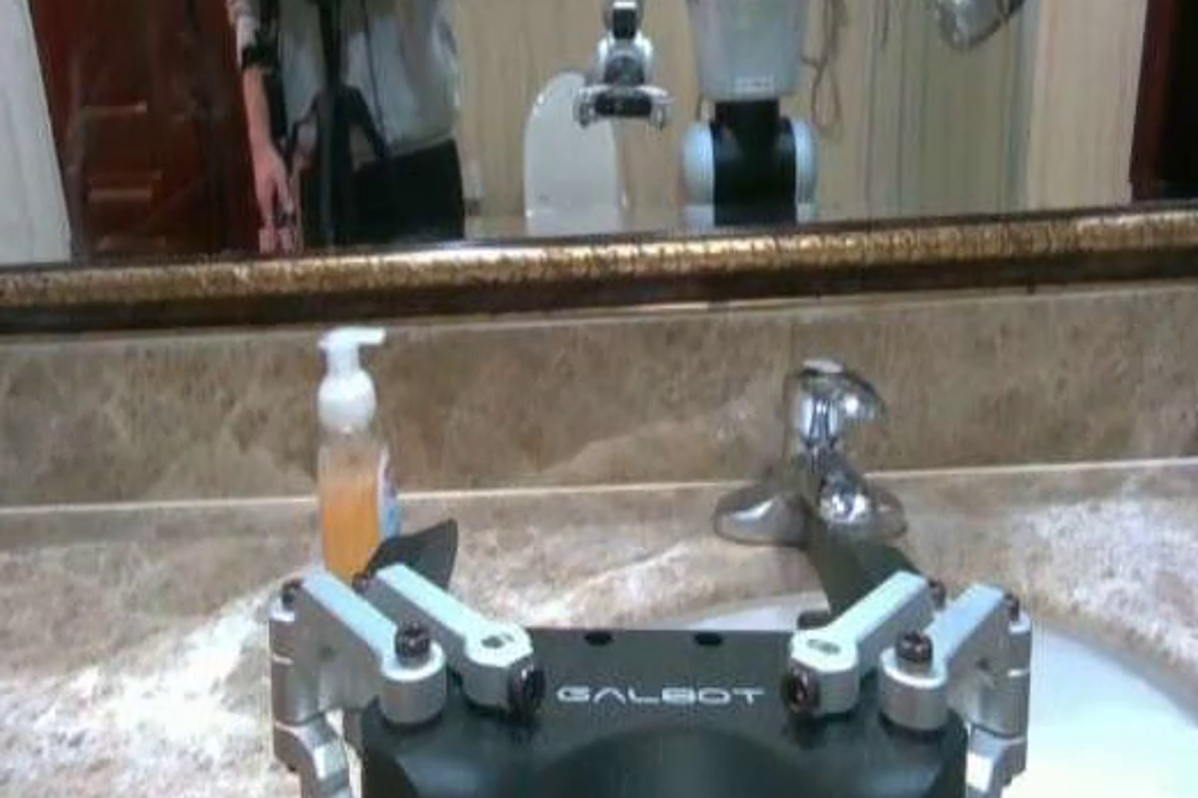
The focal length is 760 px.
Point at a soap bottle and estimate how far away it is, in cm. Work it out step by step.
Position in the image: (350, 463)
Edges: (318, 455), (387, 452)
Size in the image = √((387 - 318)² + (455 - 452)²) = 69 px
Actual size ≈ 4.3 cm
Distance from the camera = focal length × actual size / size in the image = 760 × 4.3 / 69 = 47.4 cm
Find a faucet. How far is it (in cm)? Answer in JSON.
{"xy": [819, 463], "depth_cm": 49.8}
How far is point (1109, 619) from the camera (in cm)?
44.7
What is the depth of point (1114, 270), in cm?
55.2
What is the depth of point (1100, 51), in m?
1.723
